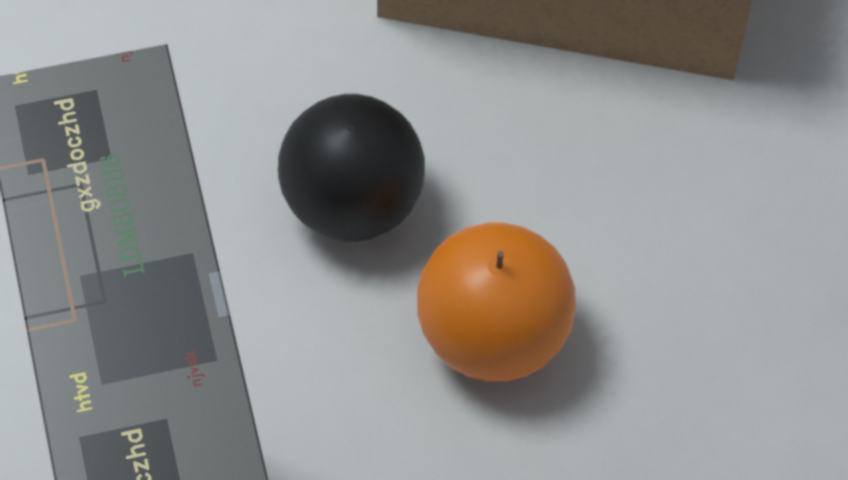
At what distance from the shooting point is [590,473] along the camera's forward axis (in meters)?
0.975

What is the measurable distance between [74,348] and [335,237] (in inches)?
12.59

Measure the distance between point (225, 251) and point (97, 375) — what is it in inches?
13.35

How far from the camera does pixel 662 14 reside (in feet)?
3.390

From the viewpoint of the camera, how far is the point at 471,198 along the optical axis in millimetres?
1035

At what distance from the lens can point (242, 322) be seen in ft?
3.298

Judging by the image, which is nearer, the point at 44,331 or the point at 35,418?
the point at 44,331

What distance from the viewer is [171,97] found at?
728mm

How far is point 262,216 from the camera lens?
40.53 inches

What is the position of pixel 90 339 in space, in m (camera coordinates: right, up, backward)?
(-0.092, -0.027, -0.689)

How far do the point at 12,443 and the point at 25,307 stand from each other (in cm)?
29.5

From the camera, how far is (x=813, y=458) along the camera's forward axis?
98.0cm

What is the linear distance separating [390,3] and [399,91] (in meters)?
0.039

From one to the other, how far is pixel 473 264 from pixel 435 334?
0.032 m

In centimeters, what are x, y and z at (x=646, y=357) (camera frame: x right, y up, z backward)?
(8.9, -4.7, -100.1)

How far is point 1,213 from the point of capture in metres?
1.028

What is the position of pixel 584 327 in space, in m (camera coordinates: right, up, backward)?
(0.065, -0.035, -1.007)

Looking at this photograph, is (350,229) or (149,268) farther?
(350,229)

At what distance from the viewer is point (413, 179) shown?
0.992 metres
